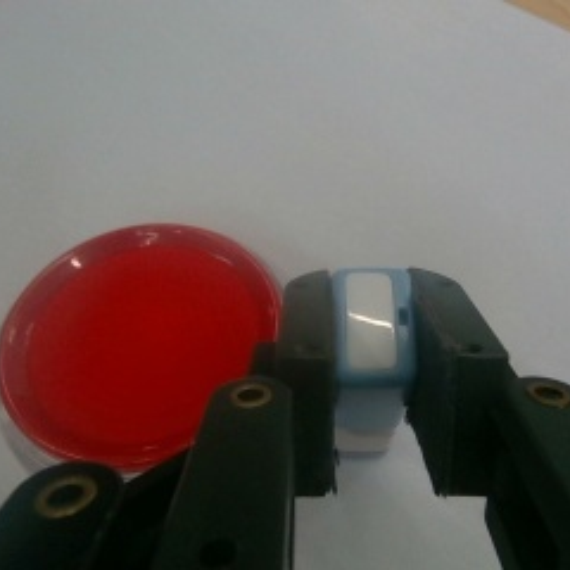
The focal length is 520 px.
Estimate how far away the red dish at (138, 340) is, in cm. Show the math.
Physical size ≈ 7.4 cm
Opposite edges: (40, 448), (215, 232)
Size in the image = sqrt((215 - 40)^2 + (448 - 232)^2) = 278 px
Depth = focal length * physical size / size in the image = 520 * 7.4 / 278 = 13.8 cm
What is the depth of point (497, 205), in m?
0.20
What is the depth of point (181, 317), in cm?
14.6
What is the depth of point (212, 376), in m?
0.14
